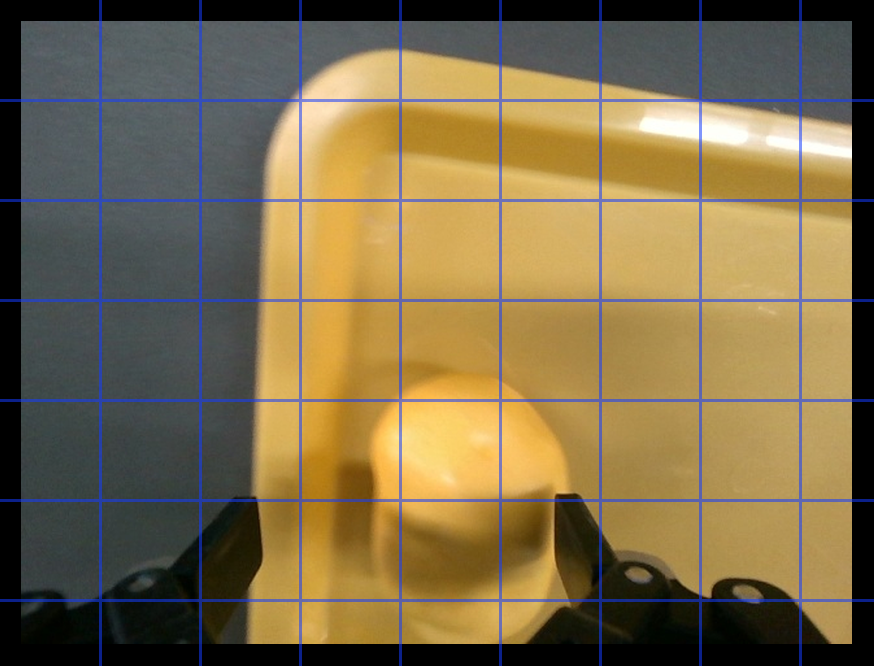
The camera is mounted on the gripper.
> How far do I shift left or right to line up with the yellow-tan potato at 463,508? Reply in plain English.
To line the gripper up with the yellow-tan potato at 463,508, it needs to move 0.7 inches right.
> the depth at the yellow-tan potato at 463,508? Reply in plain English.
The range from the camera to the yellow-tan potato at 463,508 is 5.8 inches.
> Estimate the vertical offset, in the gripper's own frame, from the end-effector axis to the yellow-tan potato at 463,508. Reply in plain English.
In end-effector coordinates, the vertical delta from the gripper's pointing axis to the yellow-tan potato at 463,508 is 0.5 inches up.
